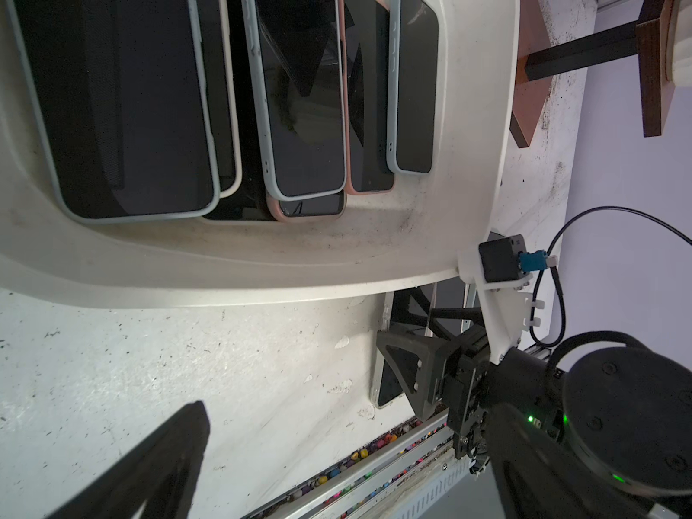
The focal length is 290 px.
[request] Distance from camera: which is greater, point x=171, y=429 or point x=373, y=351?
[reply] point x=373, y=351
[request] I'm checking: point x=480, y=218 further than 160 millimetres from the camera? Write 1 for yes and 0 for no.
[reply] 1
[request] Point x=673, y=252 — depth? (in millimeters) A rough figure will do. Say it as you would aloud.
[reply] five hundred forty-one millimetres
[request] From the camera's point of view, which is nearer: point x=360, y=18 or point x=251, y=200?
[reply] point x=251, y=200
